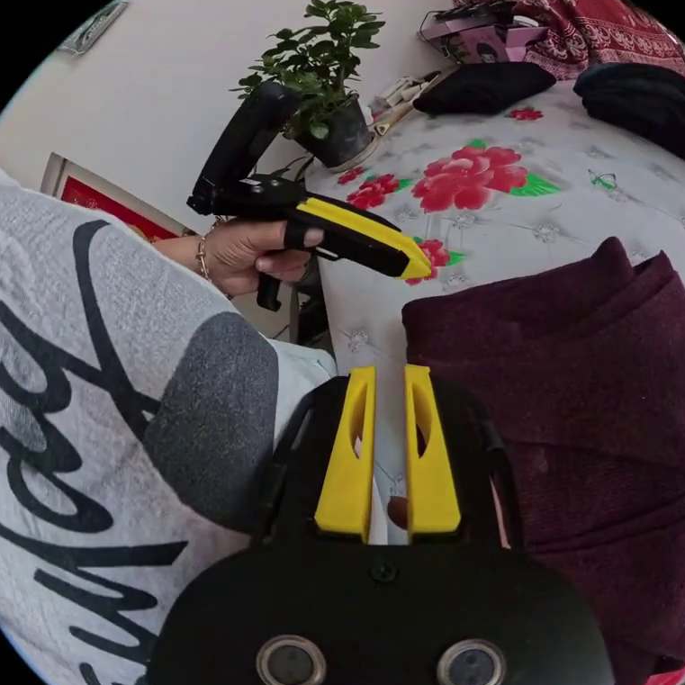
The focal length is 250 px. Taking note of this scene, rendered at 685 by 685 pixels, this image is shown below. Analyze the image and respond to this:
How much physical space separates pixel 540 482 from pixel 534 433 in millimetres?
37

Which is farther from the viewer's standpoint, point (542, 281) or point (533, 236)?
point (533, 236)

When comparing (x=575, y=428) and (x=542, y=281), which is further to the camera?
(x=542, y=281)

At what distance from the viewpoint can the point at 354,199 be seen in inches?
20.32

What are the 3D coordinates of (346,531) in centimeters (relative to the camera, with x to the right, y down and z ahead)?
(0.0, 4.8, 5.4)

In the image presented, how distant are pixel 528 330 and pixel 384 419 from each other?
167 mm

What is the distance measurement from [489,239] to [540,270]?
8.1 centimetres

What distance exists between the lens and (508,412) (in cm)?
15.9

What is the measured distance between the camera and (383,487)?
0.23 m

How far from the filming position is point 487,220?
0.937ft

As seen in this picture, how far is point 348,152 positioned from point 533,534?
809 millimetres

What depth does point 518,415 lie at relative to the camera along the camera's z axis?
0.504 feet

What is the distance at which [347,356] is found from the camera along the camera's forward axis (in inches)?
12.91

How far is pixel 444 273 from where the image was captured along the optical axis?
0.29 m

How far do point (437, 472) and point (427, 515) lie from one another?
0.01 m

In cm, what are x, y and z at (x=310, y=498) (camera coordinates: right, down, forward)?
(-1.0, 4.3, 6.2)

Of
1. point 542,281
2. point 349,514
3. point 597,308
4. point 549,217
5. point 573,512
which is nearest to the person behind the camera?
point 349,514

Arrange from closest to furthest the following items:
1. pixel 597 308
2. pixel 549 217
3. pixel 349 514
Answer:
pixel 349 514
pixel 597 308
pixel 549 217

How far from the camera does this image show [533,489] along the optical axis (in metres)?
0.13

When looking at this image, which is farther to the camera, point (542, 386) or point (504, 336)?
point (504, 336)

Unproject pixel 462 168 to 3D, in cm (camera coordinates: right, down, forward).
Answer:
(19.6, -31.2, 35.8)

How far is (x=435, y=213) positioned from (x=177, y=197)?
3.672 ft

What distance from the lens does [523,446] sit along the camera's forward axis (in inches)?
5.65
